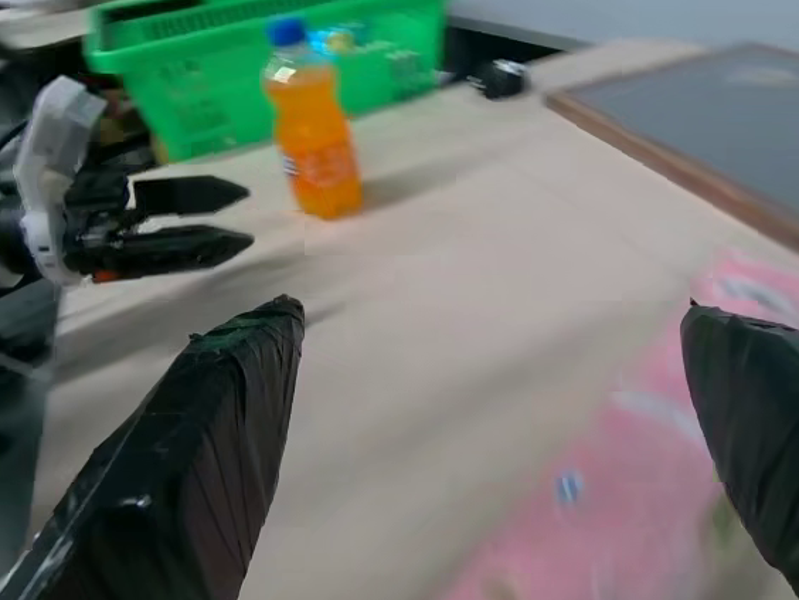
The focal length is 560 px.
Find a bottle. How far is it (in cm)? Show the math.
Location: (313, 136)
Endpoints: (284, 19), (332, 218)
Span in pixels = sqrt((332 - 284)**2 + (218 - 19)**2) = 205 px
Actual span ~ 15.4 cm
Distance = focal length * actual span / span in pixels = 560 * 15.4 / 205 = 42.1 cm
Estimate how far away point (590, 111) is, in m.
0.544
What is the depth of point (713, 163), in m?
0.426
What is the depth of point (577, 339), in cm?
31.7
